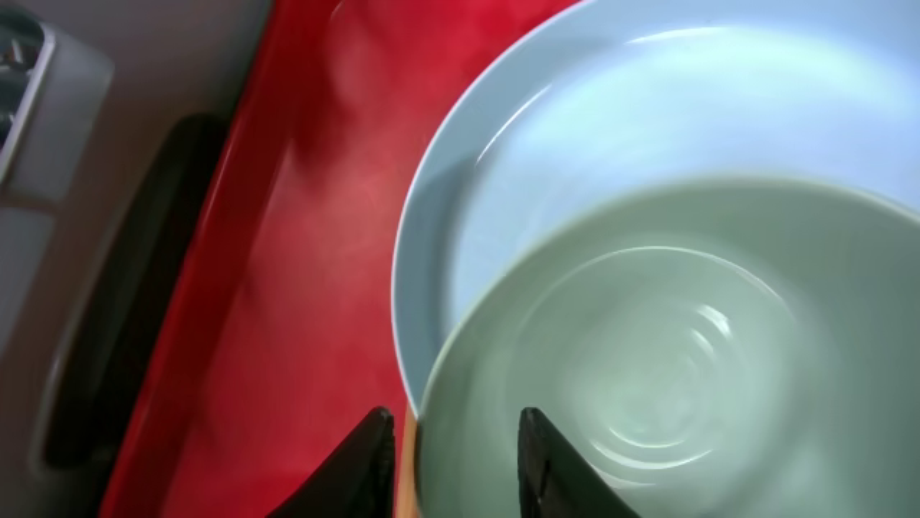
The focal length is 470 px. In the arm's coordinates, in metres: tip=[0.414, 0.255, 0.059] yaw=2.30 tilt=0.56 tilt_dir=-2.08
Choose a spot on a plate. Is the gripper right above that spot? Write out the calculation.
Plate: at (653, 92)
Spot straight below the gripper: (491, 383)
Error right in the picture ≈ 0.052 m
Error up in the picture ≈ 0.091 m
Picture right, in the arm's axes = (cos(yaw), sin(yaw)) = (cos(2.30), sin(2.30)) = (-0.666, 0.746)
Picture up, in the arm's axes = (-sin(yaw), cos(yaw)) = (-0.746, -0.666)
Move = error right × picture right + error up × picture up = 0.052 × (-0.666, 0.746) + 0.091 × (-0.746, -0.666) = (-0.103, -0.022) m
Target = tip + move = (0.414, 0.255) + (-0.103, -0.022) = (0.311, 0.233) m
Distance to move = √((-0.103)² + (-0.022)²) = 0.105 m
Lined up (within 0.02 m)? 0.105 ≥ 0.02, so no
